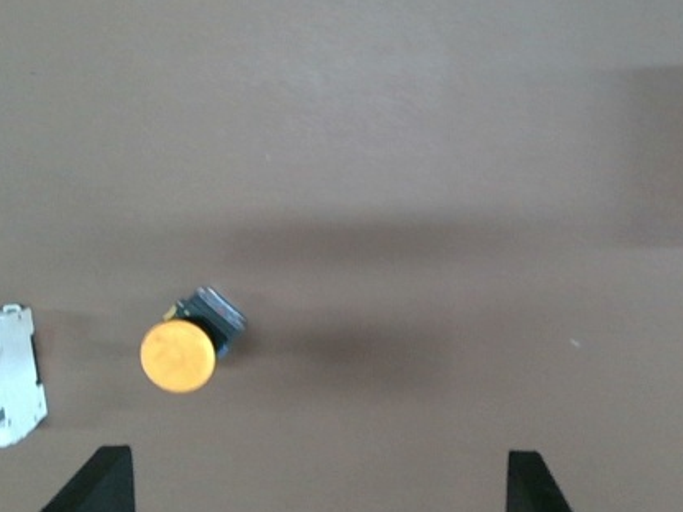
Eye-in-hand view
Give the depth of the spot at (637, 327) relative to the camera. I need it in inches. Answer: 16 inches.
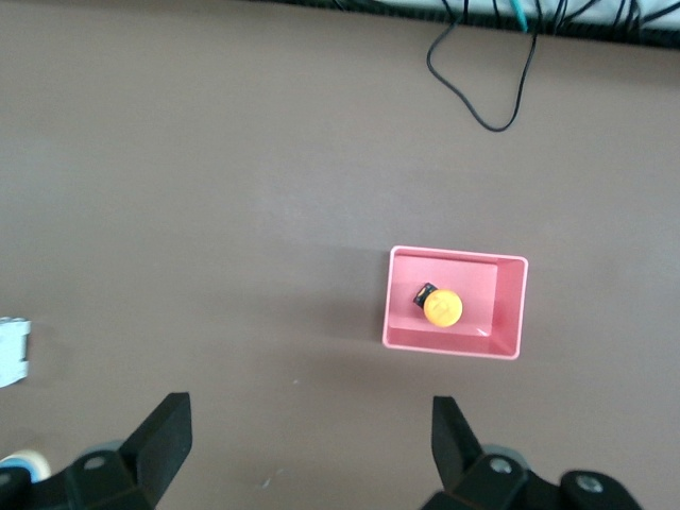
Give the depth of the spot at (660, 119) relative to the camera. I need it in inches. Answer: 19 inches.
